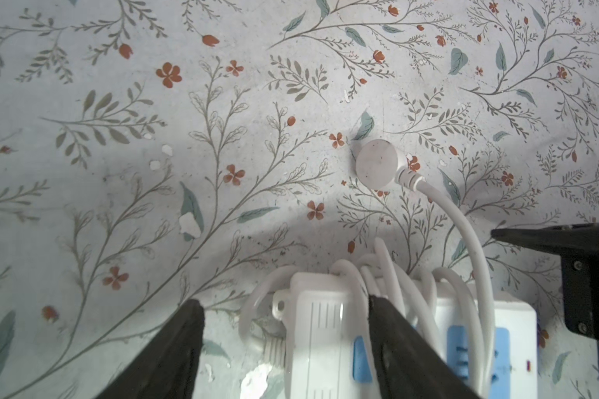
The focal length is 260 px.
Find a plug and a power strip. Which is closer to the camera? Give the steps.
Plug: at (376, 167), depth ≈ 19.0 cm
Power strip: at (326, 336), depth ≈ 12.8 cm
Compare the depths: 12.8 < 19.0
Closer: power strip
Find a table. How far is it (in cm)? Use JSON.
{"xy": [99, 54], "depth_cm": 16.8}
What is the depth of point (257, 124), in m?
0.185
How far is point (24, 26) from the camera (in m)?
0.161
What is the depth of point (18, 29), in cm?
16.0
